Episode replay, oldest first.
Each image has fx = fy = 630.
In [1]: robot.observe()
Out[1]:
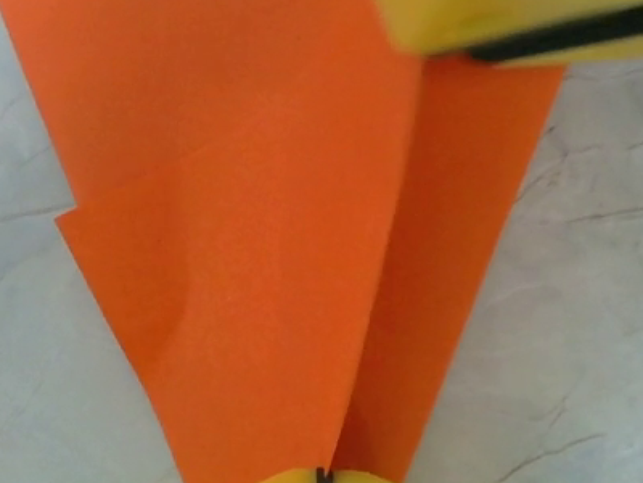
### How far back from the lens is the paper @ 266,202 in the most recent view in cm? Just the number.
10.9

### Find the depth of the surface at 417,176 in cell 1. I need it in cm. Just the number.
10.4

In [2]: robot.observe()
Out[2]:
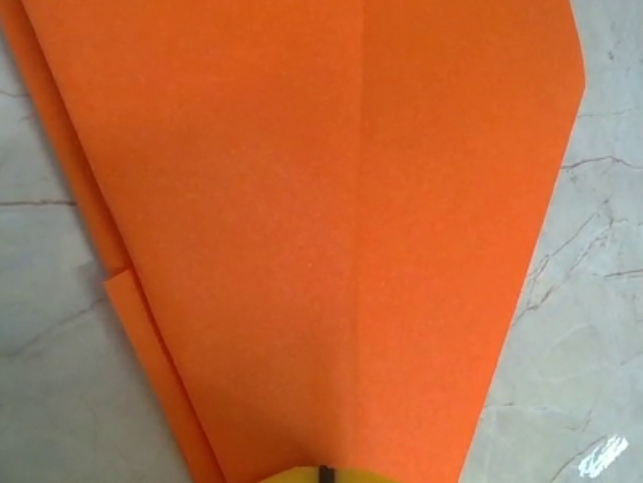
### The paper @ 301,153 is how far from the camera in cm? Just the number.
9.1

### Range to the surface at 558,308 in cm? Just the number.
12.3

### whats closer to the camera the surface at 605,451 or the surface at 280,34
surface at 280,34

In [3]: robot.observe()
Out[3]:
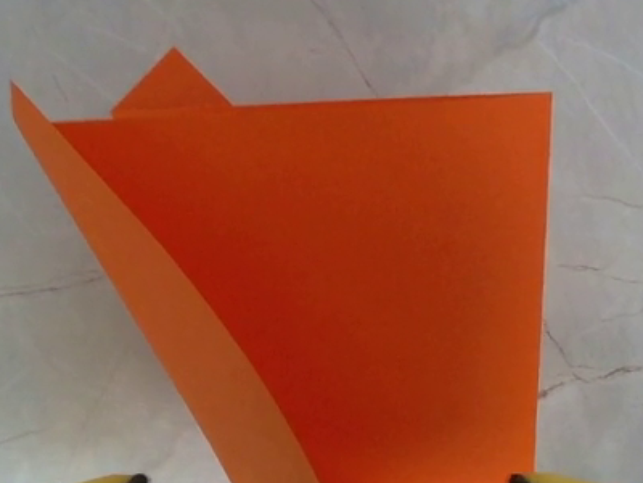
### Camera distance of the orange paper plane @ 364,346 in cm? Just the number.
12.9

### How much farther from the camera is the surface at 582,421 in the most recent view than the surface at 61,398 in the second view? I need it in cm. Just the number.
7.7

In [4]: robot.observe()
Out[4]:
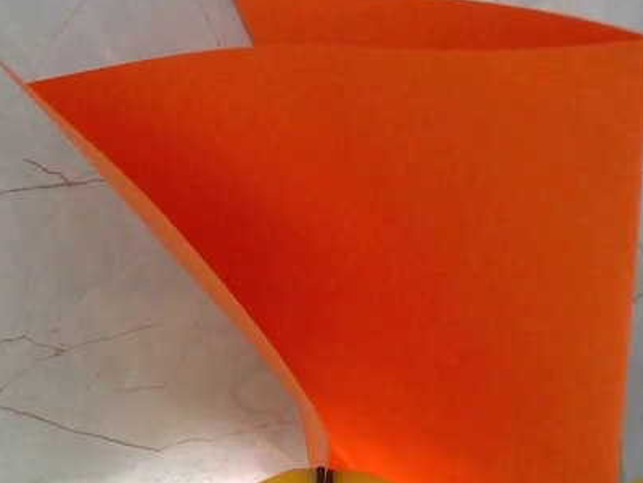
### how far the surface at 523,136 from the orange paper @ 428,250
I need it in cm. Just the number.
2.4

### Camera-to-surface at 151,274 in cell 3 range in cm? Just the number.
12.0

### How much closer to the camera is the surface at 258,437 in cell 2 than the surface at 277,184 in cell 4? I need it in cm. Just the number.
2.2

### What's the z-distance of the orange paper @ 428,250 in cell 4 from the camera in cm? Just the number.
10.5

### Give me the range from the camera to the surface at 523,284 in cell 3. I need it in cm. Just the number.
13.9

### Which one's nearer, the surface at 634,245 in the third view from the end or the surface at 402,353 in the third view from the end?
surface at 402,353 in the third view from the end

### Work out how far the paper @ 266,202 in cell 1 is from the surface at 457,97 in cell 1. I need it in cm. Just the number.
3.6

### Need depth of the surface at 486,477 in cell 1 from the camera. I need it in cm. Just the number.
9.9

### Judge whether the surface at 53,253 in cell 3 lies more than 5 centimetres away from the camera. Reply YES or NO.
YES.

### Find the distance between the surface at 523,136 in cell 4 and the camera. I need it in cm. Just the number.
10.1

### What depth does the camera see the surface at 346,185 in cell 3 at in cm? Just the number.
12.4

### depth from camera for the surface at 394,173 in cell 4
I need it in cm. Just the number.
10.5

